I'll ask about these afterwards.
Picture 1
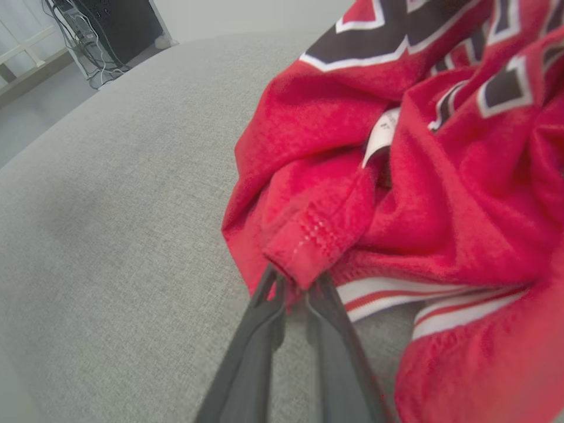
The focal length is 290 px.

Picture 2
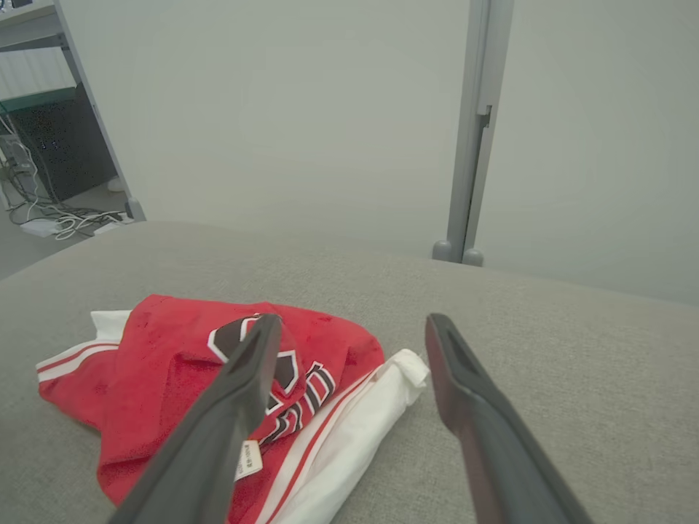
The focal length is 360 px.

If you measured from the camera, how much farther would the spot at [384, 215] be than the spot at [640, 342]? 19.6 inches.
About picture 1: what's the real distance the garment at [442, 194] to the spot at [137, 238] 7.5 inches.
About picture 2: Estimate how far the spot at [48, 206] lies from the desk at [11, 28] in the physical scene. 37.8 inches.
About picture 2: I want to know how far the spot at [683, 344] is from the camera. 12.2 inches.
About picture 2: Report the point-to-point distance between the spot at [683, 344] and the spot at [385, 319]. 10.5 inches.
